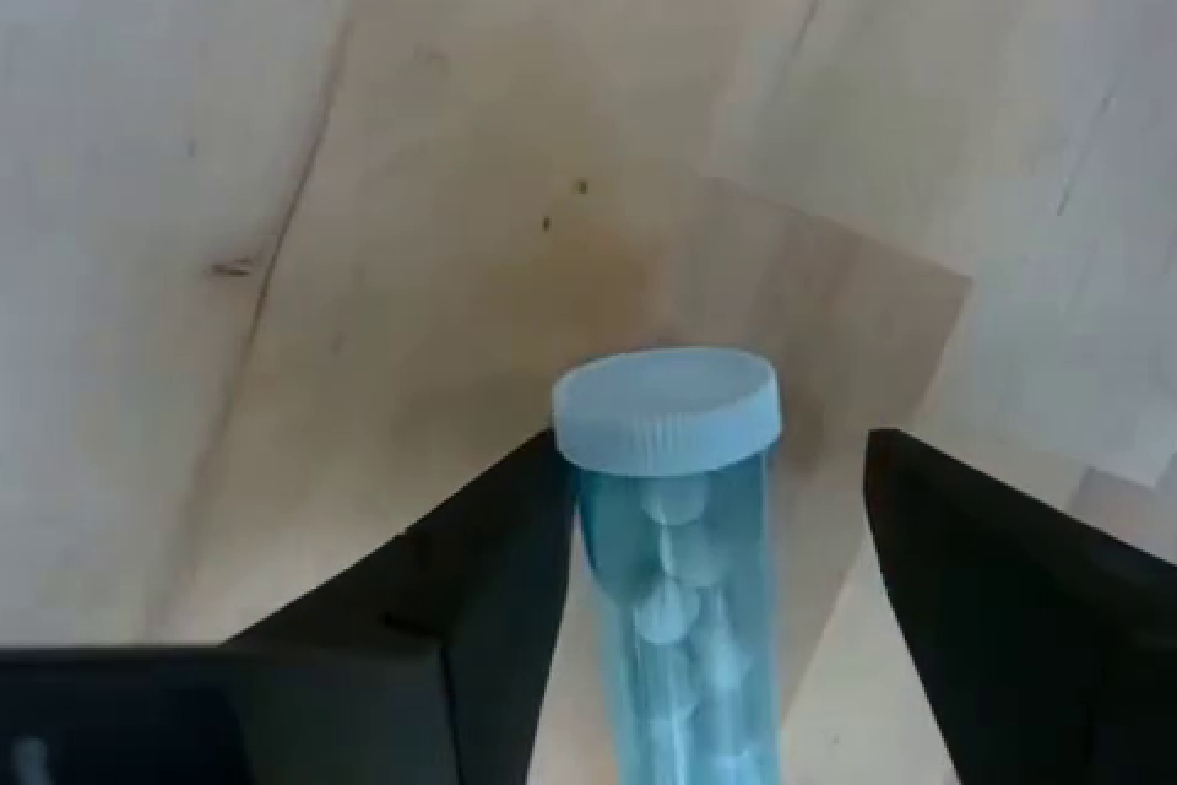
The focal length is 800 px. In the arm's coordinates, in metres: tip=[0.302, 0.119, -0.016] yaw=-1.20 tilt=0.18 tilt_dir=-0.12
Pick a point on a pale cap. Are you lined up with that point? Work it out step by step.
Pale cap: pixel (665, 413)
Spot straight below the gripper: (738, 475)
Error right in the picture ~ -0.011 m
Error up in the picture ~ 0.015 m
Picture right, in the arm's axes = (cos(yaw), sin(yaw)) = (cos(-1.20), sin(-1.20)) = (0.362, -0.932)
Picture up, in the arm's axes = (-sin(yaw), cos(yaw)) = (0.932, 0.362)
Move = error right * picture right + error up * picture up = -0.011 * (0.362, -0.932) + 0.015 * (0.932, 0.362) = (0.010, 0.016) m
Target = tip + move = (0.302, 0.119) + (0.010, 0.016) = (0.312, 0.135) m
Distance to move = sqrt(0.010**2 + 0.016**2) = 0.019 m
Lined up (within 0.02 m)? 0.019 < 0.02, so yes
